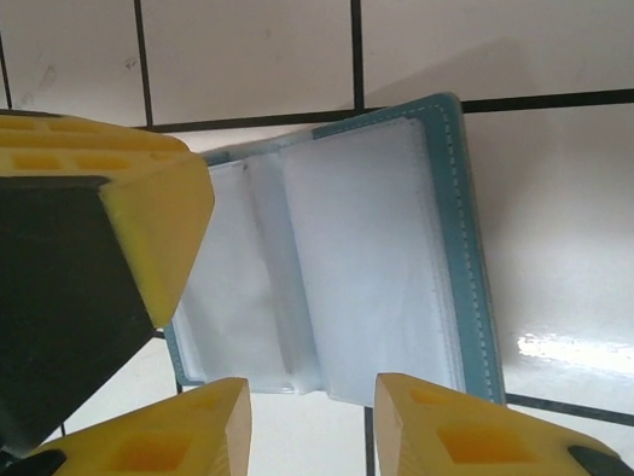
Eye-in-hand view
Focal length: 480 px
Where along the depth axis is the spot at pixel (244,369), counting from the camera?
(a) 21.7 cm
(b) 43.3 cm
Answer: a
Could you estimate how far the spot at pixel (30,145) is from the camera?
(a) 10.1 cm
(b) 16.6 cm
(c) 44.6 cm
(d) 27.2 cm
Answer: a
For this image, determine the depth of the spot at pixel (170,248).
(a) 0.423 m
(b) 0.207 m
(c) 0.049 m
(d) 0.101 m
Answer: d
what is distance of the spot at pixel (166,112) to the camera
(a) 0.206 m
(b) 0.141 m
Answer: a
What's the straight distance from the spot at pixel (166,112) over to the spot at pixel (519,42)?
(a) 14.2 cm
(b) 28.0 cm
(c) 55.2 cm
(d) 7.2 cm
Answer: a
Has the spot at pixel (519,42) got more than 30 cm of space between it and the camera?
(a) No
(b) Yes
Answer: a
